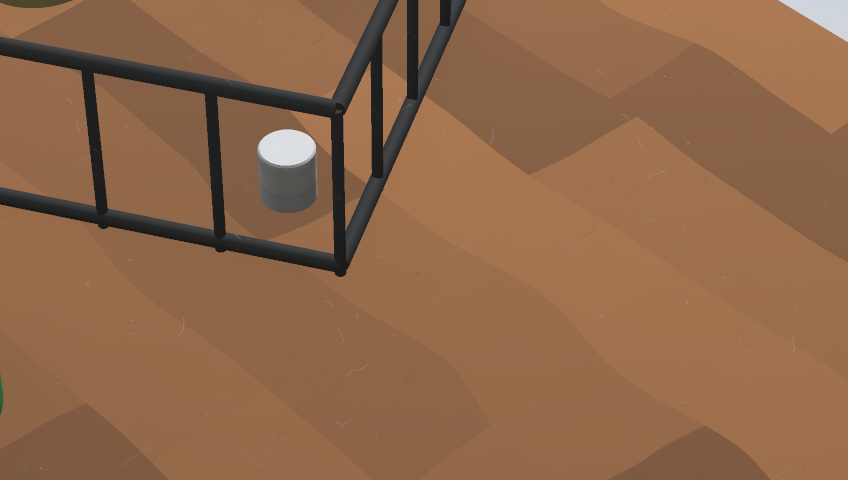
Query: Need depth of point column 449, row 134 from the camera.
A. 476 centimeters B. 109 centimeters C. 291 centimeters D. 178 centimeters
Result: B
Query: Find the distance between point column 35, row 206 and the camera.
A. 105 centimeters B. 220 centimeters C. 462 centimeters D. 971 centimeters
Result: A
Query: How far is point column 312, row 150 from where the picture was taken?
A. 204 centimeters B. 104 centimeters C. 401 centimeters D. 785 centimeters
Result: B
